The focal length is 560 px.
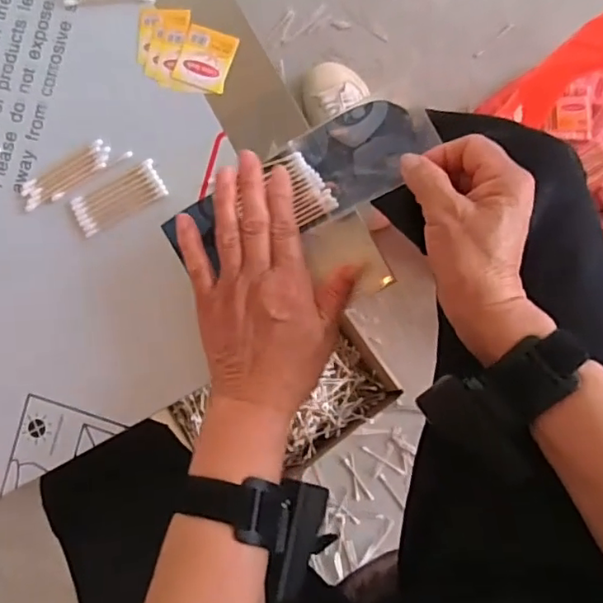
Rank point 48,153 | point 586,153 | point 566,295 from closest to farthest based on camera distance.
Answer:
point 566,295 → point 48,153 → point 586,153

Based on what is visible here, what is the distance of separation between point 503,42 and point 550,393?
0.727 m

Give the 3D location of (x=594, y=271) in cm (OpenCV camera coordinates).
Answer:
(19.4, -2.0, 38.7)

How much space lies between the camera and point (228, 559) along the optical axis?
30.7cm

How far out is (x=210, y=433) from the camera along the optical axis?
34.9 cm

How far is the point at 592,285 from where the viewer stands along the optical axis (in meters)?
0.385

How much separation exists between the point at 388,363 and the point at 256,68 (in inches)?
21.16

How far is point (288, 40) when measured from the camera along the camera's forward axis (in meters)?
0.869

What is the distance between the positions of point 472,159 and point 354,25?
620mm

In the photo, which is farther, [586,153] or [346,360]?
[346,360]

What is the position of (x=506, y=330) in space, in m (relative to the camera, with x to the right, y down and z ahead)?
(0.112, 0.016, 0.318)

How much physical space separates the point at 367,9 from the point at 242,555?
0.817 metres

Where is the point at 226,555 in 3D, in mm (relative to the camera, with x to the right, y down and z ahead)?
(-41, 137, 307)

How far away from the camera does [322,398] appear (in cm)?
80.1

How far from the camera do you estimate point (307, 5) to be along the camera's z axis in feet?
2.839

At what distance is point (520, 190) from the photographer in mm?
327

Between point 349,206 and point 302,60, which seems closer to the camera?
point 349,206

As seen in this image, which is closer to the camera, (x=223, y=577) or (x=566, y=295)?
(x=223, y=577)

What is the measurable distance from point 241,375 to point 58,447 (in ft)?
0.578

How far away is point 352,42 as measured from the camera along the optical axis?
867mm

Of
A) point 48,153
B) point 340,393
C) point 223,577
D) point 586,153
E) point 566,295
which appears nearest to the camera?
point 223,577

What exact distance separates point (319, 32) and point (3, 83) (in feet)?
1.874

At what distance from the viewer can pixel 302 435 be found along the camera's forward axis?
808 millimetres
